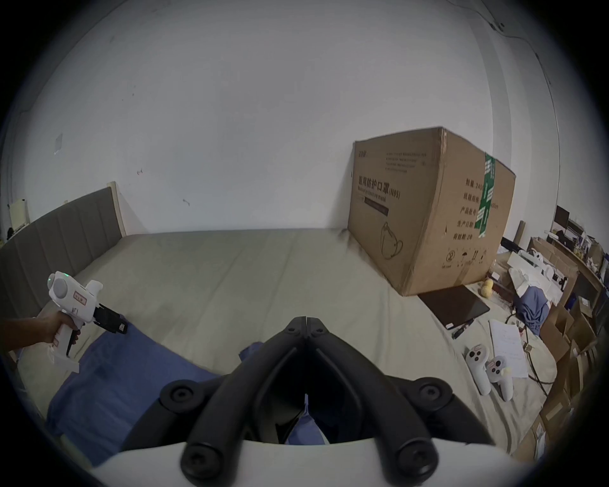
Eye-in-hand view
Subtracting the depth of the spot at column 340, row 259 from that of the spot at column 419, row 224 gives -26.5 centimeters.
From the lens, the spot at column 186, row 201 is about 86.9 centimeters away.
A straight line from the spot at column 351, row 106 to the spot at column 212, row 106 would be 72.5 centimeters long.
